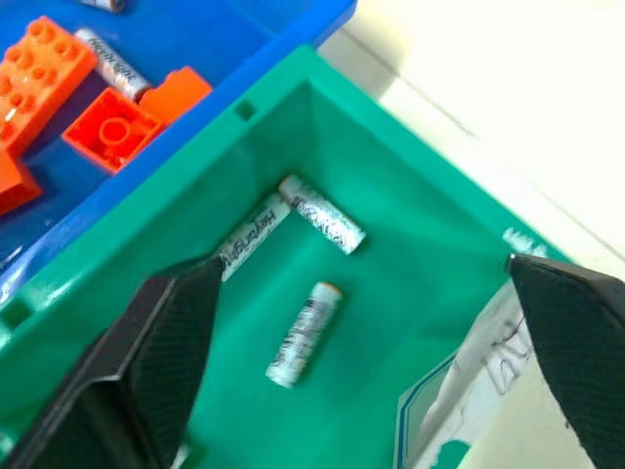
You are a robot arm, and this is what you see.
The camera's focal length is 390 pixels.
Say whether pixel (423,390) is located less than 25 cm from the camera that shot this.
yes

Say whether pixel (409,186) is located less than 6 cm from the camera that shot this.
no

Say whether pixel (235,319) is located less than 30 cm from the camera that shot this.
yes

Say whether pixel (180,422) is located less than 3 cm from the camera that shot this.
no

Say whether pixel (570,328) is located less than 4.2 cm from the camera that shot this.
no

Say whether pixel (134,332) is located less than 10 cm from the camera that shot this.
yes

